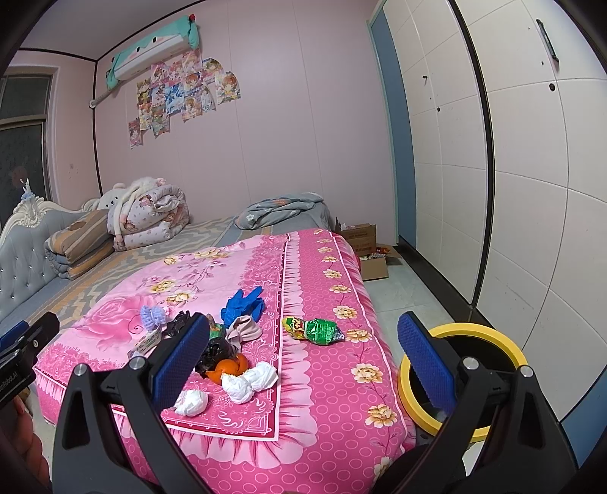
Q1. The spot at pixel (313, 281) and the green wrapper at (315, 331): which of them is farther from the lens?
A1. spot at pixel (313, 281)

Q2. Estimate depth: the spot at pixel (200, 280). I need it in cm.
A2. 70.1

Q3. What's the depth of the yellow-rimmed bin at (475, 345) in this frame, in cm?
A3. 37.2

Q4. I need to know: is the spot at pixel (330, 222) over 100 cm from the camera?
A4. yep

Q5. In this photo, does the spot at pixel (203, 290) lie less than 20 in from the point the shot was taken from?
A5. nope

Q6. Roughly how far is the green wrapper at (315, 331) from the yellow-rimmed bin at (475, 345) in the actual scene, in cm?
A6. 36.0

